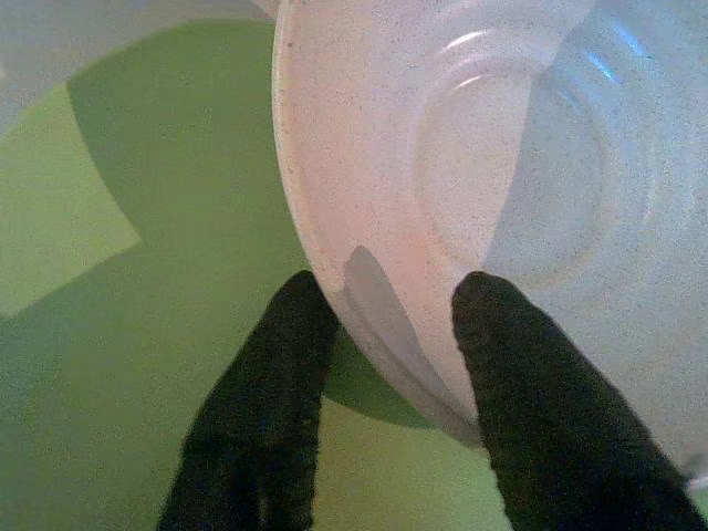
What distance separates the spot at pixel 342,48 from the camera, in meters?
Approximately 0.100 m.
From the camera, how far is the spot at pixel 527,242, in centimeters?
Approximately 13.5 cm.
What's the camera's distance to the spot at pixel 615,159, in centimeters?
Approximately 14.7 cm.
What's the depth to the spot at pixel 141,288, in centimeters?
Approximately 10.0 cm.
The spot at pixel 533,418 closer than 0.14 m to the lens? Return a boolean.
True
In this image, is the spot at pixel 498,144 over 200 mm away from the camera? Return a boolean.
False
